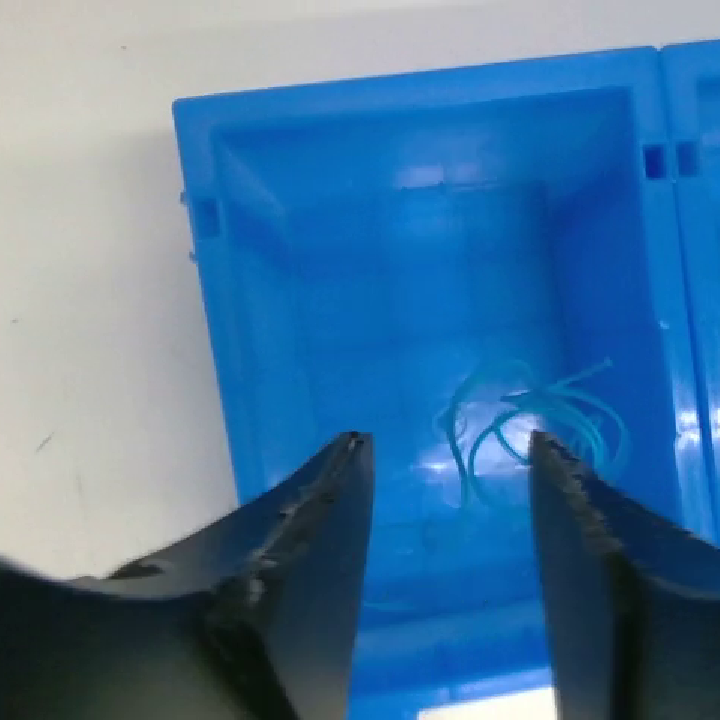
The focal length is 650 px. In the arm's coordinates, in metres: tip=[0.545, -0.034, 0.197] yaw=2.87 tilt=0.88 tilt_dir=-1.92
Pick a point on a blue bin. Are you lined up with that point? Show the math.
Blue bin: at (263, 375)
Going straight down, the gripper lands at: (424, 404)
Offset right in the picture ≈ -0.058 m
Offset up in the picture ≈ 0.014 m
Picture right, in the arm's axes = (cos(yaw), sin(yaw)) = (cos(2.87), sin(2.87)) = (-0.963, 0.268)
Picture up, in the arm's axes = (-sin(yaw), cos(yaw)) = (-0.268, -0.963)
Move = offset right · picture right + offset up · picture up = -0.058 · (-0.963, 0.268) + 0.014 · (-0.268, -0.963) = (0.052, -0.029) m
Target = tip + move = (0.545, -0.034) + (0.052, -0.029) = (0.597, -0.063) m
Length of the move = √(0.052² + (-0.029)²) = 0.060 m
Lined up (within 0.02 m)? 0.060 ≥ 0.02, so no
